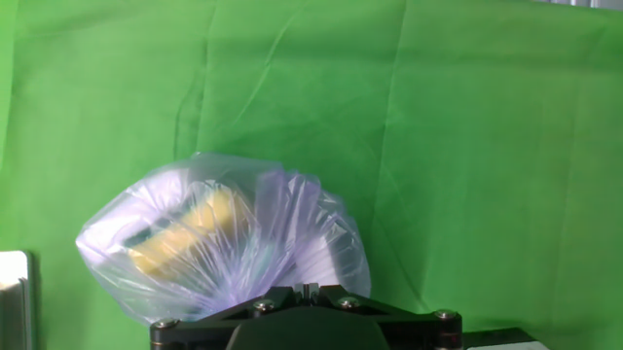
How far is the spot at x=396, y=52 from where the picture was taken in cm?
Answer: About 43.3 centimeters.
Give a pixel on the bag, and its distance along the optical axis in cm.
Answer: x=224, y=238, 32.5 centimeters
